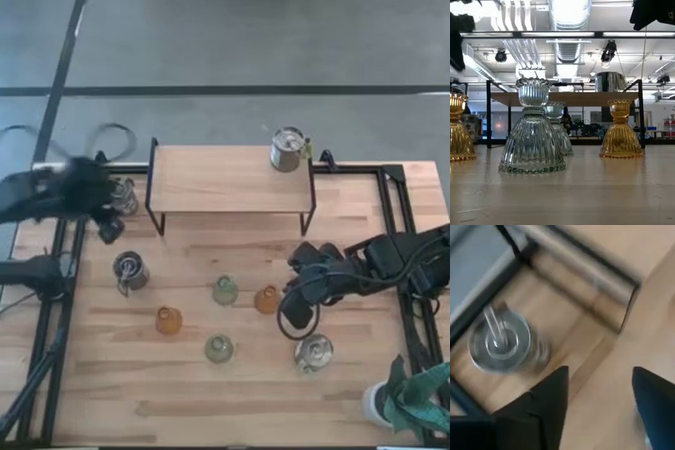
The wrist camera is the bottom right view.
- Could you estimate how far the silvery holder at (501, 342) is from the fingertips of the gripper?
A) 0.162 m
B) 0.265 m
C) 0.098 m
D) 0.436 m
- A
